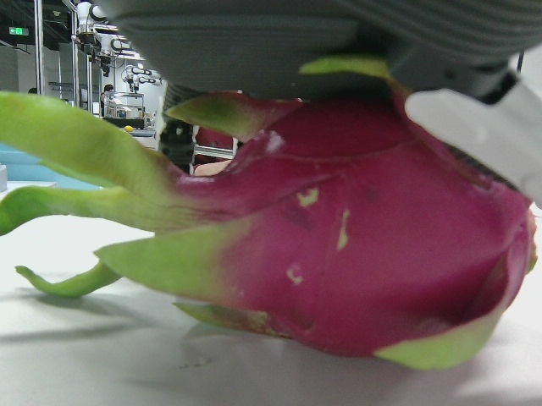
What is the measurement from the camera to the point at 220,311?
15.4cm

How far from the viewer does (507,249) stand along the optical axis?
0.115m

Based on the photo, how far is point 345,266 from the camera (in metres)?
0.107

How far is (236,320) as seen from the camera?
0.155m

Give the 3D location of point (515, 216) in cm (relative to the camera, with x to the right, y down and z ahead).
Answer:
(7.1, 0.4, 11.4)

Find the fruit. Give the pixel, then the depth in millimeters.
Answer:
(356,228), 105 millimeters

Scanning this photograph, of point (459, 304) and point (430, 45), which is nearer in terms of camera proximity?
point (430, 45)

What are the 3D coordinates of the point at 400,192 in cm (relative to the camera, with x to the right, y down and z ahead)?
(3.4, -0.2, 10.5)

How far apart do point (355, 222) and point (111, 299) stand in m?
0.134

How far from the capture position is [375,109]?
106 mm

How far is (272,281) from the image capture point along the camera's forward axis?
0.110 m

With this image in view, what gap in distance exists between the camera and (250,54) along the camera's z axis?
77 millimetres

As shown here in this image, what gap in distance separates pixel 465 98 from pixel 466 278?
0.061 metres

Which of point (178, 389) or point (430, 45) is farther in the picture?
point (178, 389)

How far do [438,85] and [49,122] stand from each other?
0.094 meters

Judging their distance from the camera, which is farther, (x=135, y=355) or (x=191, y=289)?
(x=135, y=355)

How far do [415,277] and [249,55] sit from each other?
0.241 feet

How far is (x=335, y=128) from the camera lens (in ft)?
0.347
